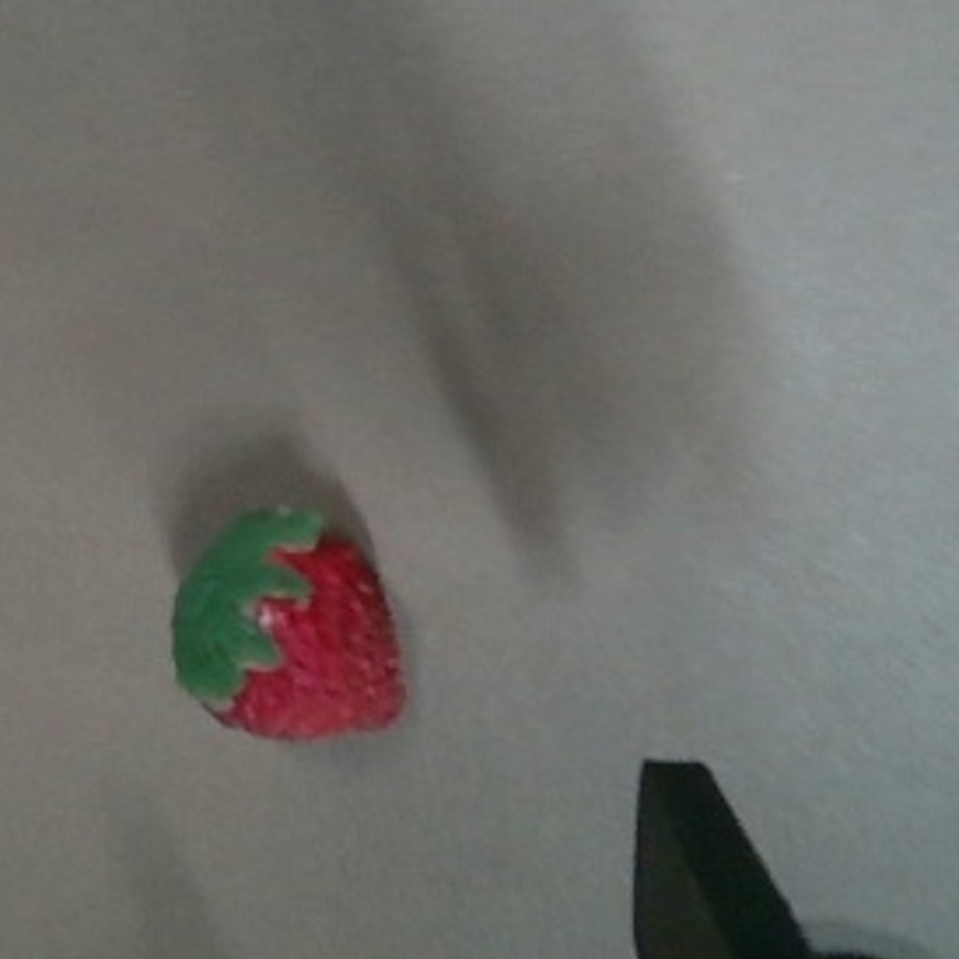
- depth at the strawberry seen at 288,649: 18 cm.
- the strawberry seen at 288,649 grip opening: 3 cm.
